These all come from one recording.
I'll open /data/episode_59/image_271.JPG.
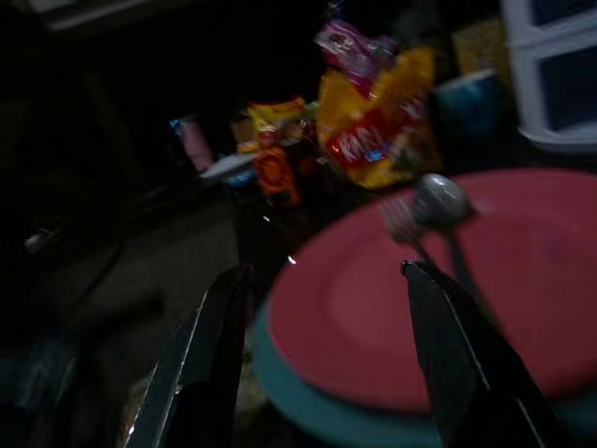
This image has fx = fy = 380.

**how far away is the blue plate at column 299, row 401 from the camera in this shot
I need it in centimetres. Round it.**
18

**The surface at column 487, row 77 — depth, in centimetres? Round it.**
50

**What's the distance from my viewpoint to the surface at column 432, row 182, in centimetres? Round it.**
30

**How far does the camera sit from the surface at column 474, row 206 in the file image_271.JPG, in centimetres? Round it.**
28

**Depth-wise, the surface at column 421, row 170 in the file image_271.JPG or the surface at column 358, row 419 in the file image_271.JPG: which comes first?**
surface at column 358, row 419 in the file image_271.JPG

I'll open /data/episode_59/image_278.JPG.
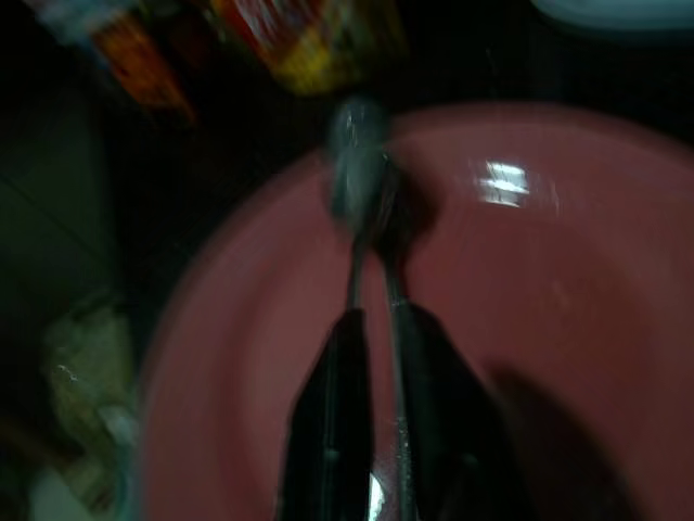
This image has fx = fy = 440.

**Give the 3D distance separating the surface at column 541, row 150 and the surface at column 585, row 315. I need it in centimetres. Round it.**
7

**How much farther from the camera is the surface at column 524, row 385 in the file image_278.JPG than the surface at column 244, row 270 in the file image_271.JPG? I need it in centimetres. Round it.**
3

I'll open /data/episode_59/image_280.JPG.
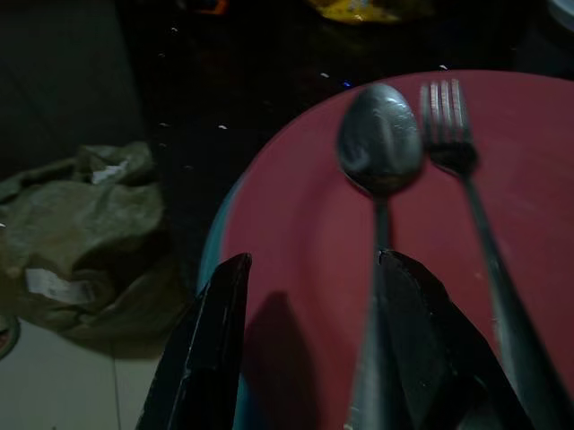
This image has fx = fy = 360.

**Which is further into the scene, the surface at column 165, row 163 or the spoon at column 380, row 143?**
surface at column 165, row 163

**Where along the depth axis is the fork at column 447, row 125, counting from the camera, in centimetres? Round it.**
17

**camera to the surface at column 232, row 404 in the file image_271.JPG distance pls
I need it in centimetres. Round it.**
8

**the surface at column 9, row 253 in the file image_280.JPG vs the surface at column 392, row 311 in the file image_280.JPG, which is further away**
surface at column 9, row 253 in the file image_280.JPG

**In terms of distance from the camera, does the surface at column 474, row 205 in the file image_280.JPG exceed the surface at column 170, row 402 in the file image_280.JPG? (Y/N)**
Y.

